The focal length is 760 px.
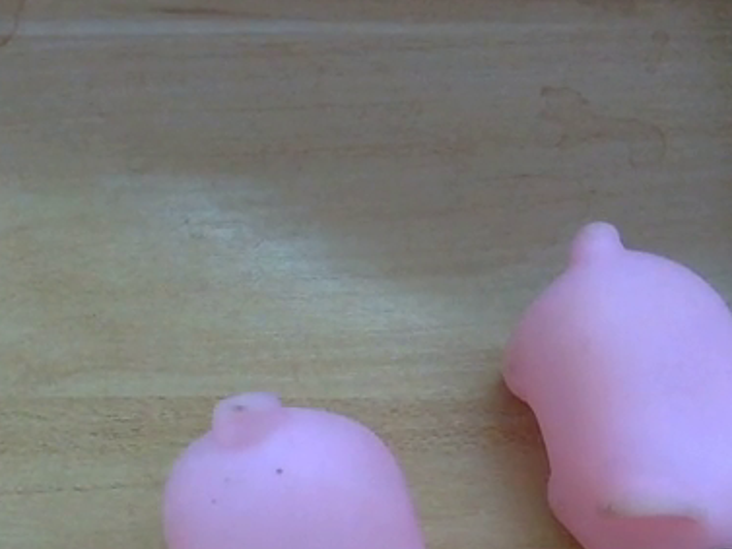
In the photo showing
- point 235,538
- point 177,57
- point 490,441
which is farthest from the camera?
point 177,57

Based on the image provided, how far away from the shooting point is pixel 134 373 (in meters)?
0.113

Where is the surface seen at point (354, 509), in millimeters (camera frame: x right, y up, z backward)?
(-1, -24, -75)

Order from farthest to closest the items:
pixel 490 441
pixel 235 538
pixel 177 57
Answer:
1. pixel 177 57
2. pixel 490 441
3. pixel 235 538

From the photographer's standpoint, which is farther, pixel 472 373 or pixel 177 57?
pixel 177 57

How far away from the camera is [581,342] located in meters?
0.097

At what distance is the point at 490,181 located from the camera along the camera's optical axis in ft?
0.431

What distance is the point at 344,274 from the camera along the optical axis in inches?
4.81

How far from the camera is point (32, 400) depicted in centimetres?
11.0

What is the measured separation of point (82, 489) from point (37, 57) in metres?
0.079

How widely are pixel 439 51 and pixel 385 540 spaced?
3.74 inches

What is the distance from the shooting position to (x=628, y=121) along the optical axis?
138 millimetres

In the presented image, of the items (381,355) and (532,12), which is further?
(532,12)

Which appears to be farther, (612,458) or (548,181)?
(548,181)

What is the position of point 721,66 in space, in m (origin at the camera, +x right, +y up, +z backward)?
(0.064, 0.037, -0.145)

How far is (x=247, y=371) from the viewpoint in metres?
0.114

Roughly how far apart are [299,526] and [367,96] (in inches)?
3.39

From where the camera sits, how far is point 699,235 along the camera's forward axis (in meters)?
0.130

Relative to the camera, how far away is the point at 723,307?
0.331ft

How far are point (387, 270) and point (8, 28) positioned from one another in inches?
3.27

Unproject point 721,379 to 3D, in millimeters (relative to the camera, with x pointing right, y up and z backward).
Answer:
(42, -13, -92)

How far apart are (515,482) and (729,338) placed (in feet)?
0.114

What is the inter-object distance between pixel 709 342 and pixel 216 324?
0.069 meters
